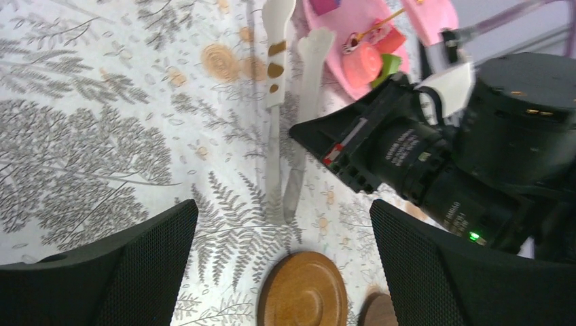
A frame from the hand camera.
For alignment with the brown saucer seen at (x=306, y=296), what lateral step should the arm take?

1.8 centimetres to the right

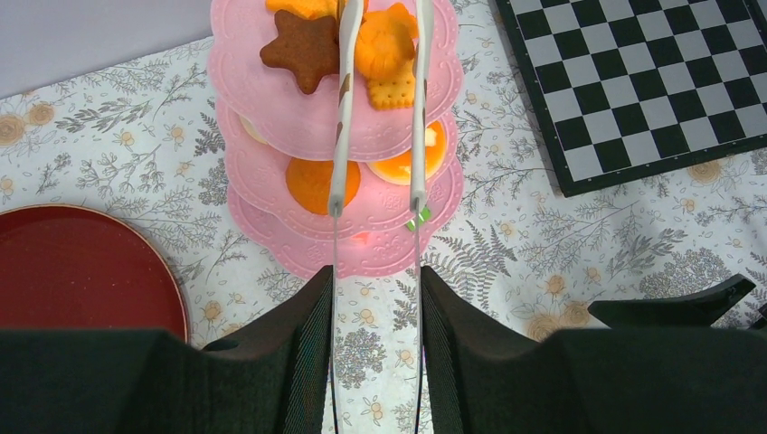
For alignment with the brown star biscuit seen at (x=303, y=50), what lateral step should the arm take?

4.5 centimetres to the left

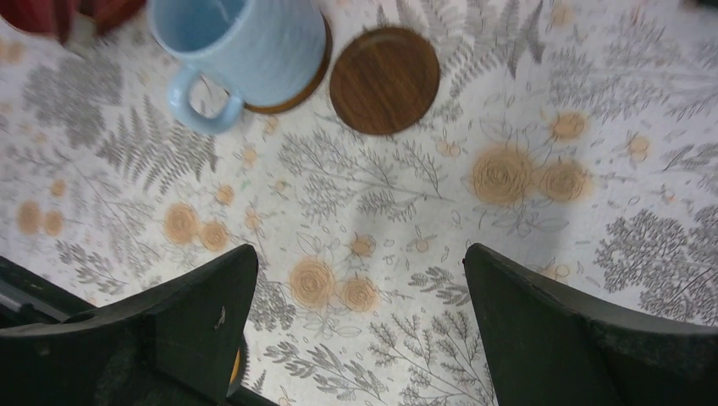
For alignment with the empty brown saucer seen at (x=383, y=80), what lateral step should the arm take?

1.8 centimetres to the right

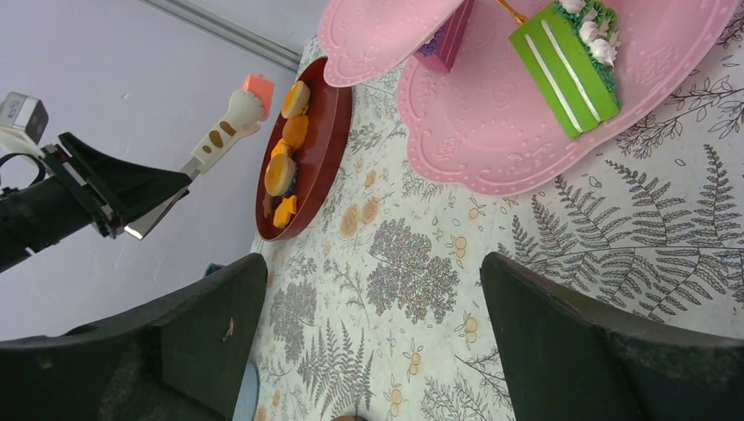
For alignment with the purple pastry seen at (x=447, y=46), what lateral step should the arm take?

6.3 centimetres to the right

